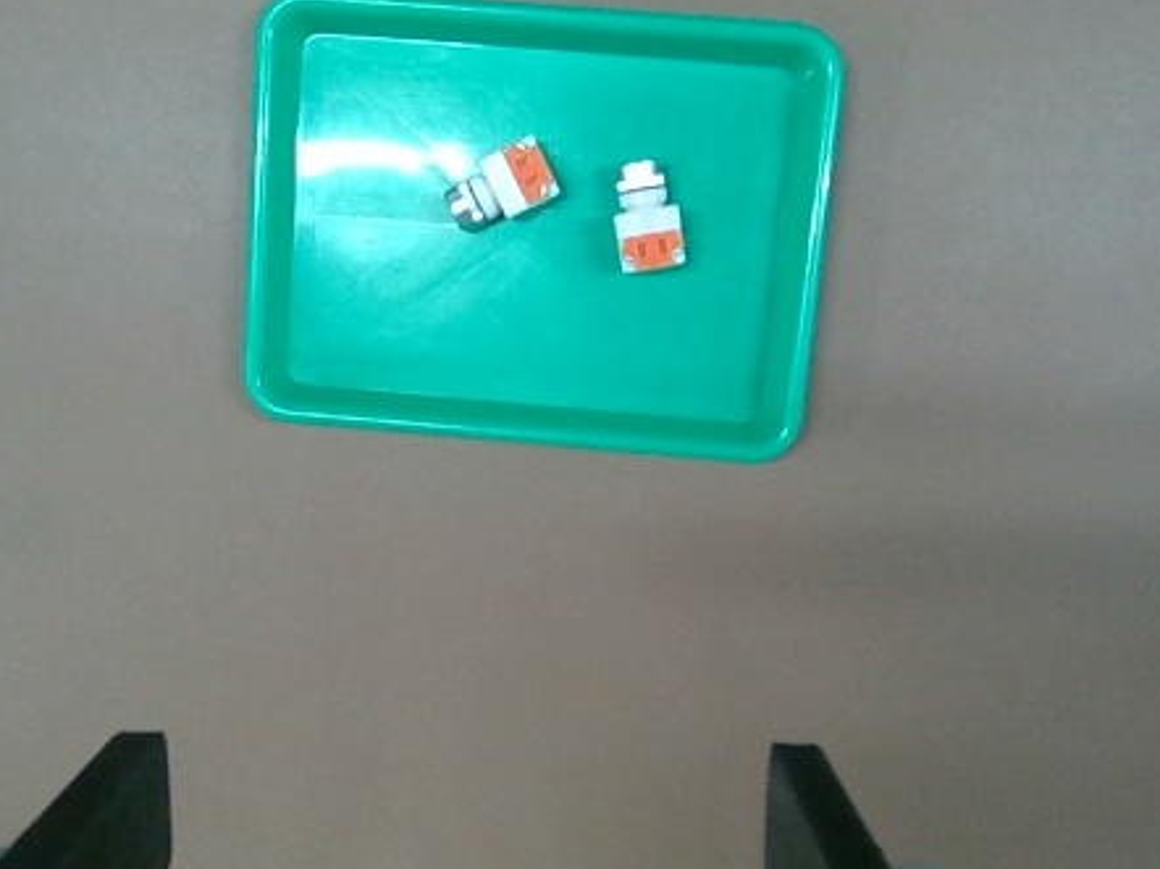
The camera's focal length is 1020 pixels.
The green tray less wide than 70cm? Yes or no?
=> Yes.
